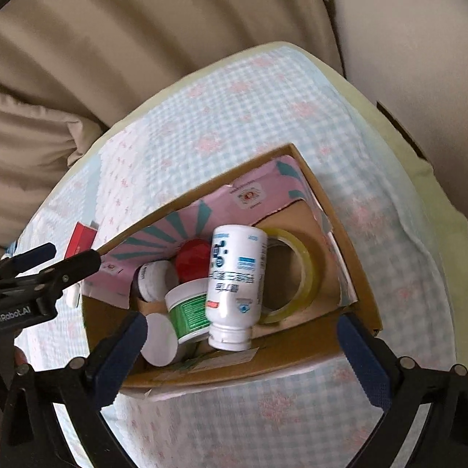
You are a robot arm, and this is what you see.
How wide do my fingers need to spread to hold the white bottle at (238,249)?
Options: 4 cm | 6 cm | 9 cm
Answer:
4 cm
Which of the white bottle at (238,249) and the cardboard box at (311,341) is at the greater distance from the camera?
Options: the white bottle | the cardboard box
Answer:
the white bottle
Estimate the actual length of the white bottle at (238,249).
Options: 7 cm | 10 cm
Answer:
10 cm
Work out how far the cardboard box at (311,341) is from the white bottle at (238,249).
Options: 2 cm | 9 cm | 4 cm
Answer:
9 cm
